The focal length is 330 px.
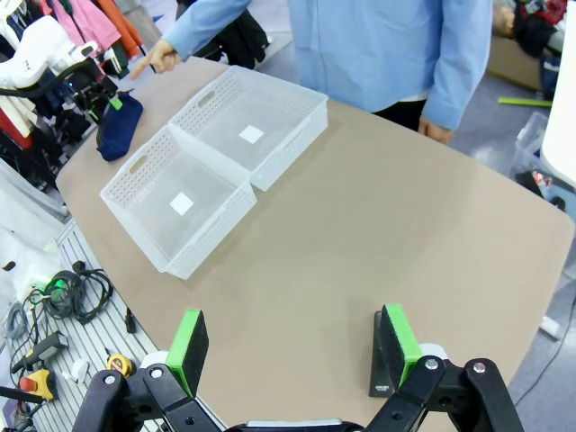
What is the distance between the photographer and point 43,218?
172.4cm

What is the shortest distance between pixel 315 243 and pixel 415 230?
0.161 meters

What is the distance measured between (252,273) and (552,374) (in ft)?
4.418

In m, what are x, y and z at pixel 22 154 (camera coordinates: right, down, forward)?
(-1.929, -0.490, 1.769)

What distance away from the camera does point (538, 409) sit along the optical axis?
2.885 ft

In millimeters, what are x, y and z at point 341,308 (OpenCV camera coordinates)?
(78, 126, 462)

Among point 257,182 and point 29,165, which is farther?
point 29,165

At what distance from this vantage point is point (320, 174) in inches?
22.98

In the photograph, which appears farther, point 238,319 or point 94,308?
point 94,308

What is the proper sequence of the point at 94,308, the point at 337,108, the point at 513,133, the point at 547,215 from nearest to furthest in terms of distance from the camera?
the point at 547,215, the point at 337,108, the point at 94,308, the point at 513,133

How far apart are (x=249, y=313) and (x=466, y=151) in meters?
1.582

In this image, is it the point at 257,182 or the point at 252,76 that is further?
the point at 252,76

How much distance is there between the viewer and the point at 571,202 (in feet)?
2.730

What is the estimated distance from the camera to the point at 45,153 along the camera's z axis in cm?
217.8

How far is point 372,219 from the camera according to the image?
51.6 cm

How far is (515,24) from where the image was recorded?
1355 millimetres

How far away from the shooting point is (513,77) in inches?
64.55

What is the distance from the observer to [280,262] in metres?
0.522

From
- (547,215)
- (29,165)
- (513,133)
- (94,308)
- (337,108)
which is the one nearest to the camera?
(547,215)

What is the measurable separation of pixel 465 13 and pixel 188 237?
635 mm

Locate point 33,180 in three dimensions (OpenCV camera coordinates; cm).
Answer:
(-218.2, -35.6, 218.5)

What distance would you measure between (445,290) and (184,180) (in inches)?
21.19

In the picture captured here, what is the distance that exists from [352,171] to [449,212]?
18.5cm
